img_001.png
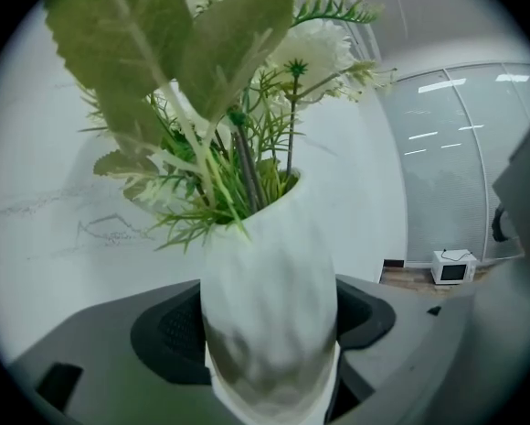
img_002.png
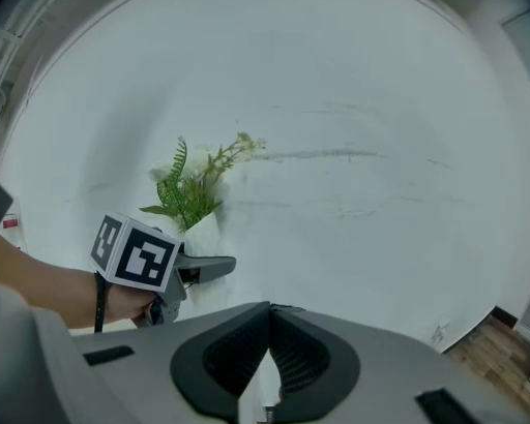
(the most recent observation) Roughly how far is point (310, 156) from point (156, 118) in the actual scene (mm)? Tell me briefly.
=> Looks like 401 millimetres.
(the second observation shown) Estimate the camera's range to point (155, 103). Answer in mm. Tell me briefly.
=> 331 millimetres.
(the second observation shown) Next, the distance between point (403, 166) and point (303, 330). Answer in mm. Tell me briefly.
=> About 464 millimetres, straight-line.
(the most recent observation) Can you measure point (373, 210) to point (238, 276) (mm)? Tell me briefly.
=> About 350 millimetres apart.
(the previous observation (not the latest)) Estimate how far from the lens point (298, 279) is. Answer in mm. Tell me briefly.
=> Roughly 57 millimetres.
